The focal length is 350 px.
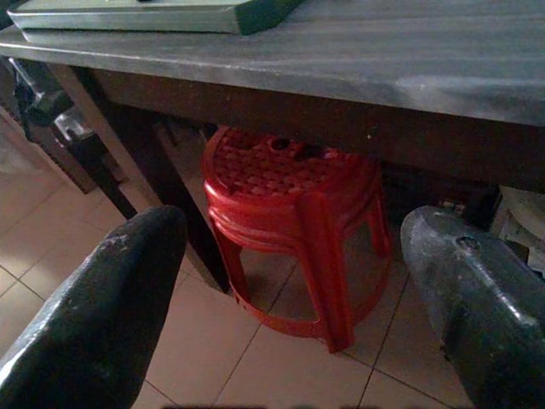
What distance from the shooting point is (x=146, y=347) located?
0.245 ft

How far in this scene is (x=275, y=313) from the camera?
2.829 ft

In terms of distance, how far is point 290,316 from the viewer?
0.848m

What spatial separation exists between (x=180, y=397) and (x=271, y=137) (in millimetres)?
631

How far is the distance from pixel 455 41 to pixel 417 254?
175 millimetres

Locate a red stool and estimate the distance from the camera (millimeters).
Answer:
[294, 196], 480 millimeters

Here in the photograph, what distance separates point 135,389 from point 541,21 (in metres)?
0.264

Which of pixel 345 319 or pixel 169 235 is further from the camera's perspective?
pixel 345 319

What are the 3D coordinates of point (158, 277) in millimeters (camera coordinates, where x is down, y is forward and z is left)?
(17, 80, 26)

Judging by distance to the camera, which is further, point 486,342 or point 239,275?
point 239,275

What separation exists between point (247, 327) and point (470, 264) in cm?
84.7

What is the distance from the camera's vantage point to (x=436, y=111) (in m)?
0.188

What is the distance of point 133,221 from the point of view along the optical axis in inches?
3.18

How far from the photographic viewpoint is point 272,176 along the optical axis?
51.6 cm

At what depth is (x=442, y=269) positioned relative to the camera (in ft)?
0.251

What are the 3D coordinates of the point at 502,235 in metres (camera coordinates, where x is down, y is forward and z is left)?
(0.061, 0.618, -0.418)

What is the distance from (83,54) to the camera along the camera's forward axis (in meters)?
0.336

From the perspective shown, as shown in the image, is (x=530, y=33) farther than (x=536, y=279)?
Yes
